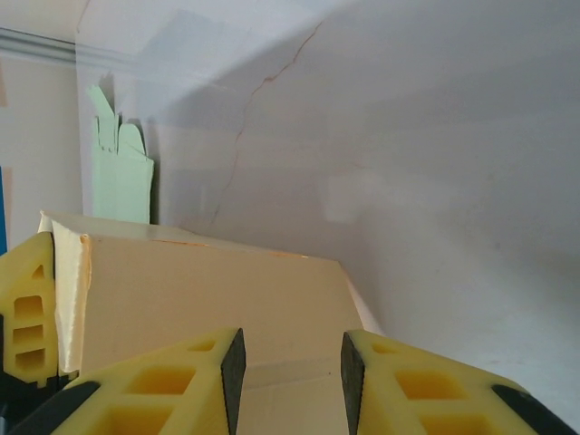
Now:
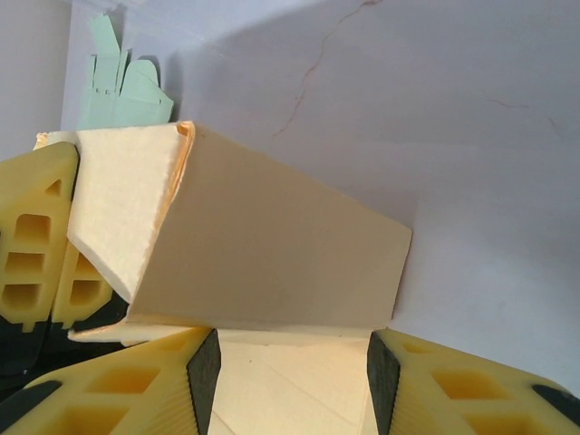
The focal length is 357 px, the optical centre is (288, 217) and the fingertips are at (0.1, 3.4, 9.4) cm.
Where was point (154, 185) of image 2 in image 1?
[73, 282]
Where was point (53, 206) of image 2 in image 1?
[40, 286]
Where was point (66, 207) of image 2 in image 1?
[51, 285]
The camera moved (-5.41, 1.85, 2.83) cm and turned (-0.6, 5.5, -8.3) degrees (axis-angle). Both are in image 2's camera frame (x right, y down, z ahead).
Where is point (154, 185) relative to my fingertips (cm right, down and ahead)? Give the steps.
Same point in image 1: (73, 282)
Lens distortion: small
With the camera's turn undone = (73, 282) rotated by (0.6, -5.5, 8.3) degrees = (16, 246)
Shift in x = 16 - 154 = -138 px
Pixels from centre = 16 - 288 = -272 px
Depth = (focal length × move right - pixels from centre × move ahead) / shift = (357 × (-5.41) - (-272) × 2.83) / (-138) = (-1931.37 - (-769.76)) / (-138) = -1161.61 / (-138) = 8.4 cm
Right of the camera = (x - centre x) × depth / focal length = (154 - 288) × 8.4 / 357 = -3.2 cm
Down from the camera = (y - centre y) × depth / focal length = (185 - 217) × 8.4 / 357 = -0.8 cm
From the fingertips = (right, down, depth) - fingertips = (-3.2, -0.8, 8.4) - (0.1, 3.4, 9.4) = (-3.3, -4.2, -1.0) cm
Would the fingertips close on that exact spot? no
